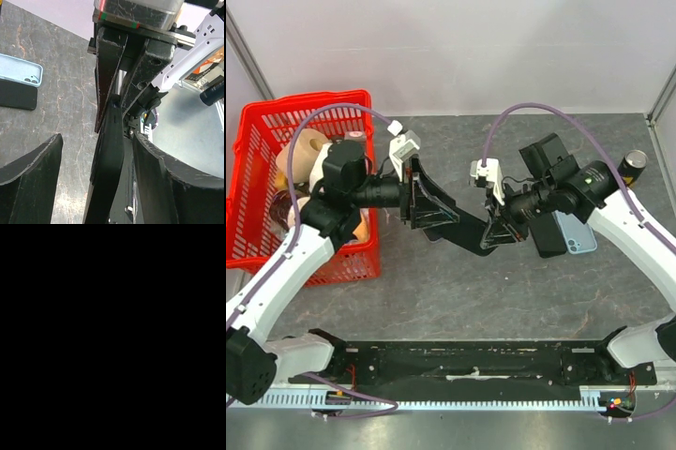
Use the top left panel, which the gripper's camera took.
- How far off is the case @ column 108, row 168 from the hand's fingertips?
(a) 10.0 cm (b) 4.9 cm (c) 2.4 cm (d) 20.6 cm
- b
